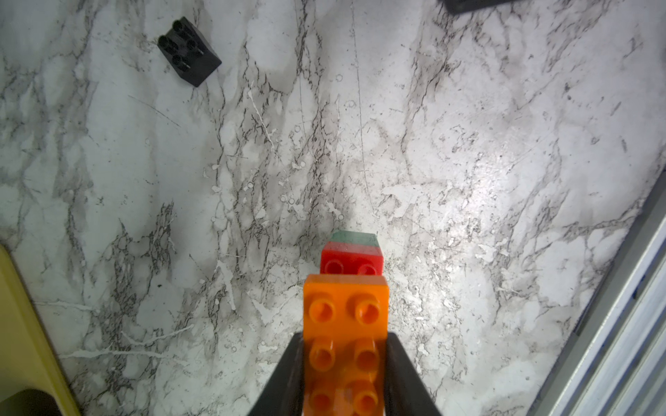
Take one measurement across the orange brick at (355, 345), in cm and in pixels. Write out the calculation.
Actual span ≈ 2.8 cm
Endpoints: (305, 345), (385, 345)
Apparent span = 385 - 305 = 80 px
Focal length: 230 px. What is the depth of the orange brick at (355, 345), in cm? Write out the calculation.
Distance = focal length · actual span / apparent span = 230 · 2.8 / 80 = 8.1 cm
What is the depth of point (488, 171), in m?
0.187
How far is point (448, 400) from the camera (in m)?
0.214
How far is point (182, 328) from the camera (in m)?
0.212
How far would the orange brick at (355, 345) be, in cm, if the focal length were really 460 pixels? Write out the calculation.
Distance = focal length · actual span / apparent span = 460 · 2.8 / 80 = 16.1 cm
